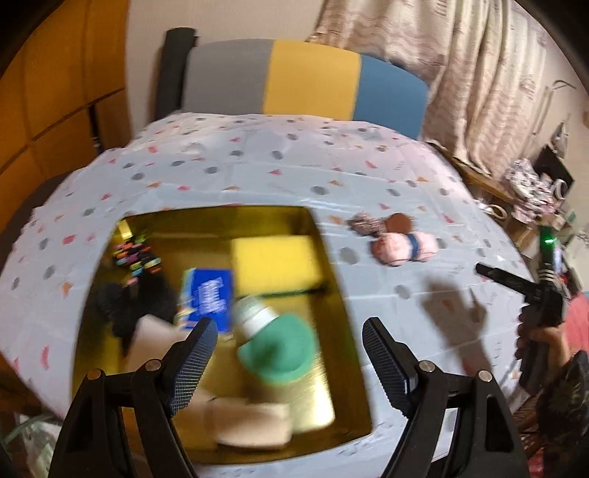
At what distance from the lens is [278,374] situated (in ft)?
0.608

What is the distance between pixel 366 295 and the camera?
28.5cm

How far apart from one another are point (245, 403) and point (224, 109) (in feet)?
3.361

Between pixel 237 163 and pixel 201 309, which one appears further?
pixel 237 163

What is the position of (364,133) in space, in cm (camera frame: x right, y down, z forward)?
(27.2, -44.8, 70.3)

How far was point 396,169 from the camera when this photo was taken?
22.03 inches

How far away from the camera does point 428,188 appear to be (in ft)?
1.702

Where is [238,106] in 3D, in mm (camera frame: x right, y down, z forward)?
(-217, -643, 795)

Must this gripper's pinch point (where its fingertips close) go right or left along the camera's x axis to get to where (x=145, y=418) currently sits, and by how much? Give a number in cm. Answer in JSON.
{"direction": "left", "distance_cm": 4.2}

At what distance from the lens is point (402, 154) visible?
0.597 metres

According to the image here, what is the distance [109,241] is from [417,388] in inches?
12.91

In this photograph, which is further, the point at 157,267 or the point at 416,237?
the point at 416,237

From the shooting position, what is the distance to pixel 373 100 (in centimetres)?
77.2

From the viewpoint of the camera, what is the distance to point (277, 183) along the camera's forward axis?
0.422m

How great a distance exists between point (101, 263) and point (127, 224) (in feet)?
0.248

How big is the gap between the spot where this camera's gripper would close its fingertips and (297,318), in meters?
0.100

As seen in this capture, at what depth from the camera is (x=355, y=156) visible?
59.2 centimetres

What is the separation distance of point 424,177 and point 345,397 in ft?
1.991

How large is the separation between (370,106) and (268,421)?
108.9 cm

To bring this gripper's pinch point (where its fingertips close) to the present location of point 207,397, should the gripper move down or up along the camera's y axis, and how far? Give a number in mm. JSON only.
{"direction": "down", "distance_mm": 83}

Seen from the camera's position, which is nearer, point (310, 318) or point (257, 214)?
point (310, 318)

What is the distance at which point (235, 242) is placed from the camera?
26.4 centimetres

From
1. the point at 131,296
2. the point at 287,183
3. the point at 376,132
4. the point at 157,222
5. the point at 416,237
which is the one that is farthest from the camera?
the point at 376,132

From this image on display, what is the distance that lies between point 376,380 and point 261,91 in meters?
1.014

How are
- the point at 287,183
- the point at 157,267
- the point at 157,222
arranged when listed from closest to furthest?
1. the point at 157,267
2. the point at 157,222
3. the point at 287,183

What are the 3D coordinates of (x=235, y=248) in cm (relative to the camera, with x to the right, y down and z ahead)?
(-6.3, -0.9, 25.7)

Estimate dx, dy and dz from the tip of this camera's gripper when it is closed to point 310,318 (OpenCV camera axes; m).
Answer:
(0.024, 0.036, 0.121)
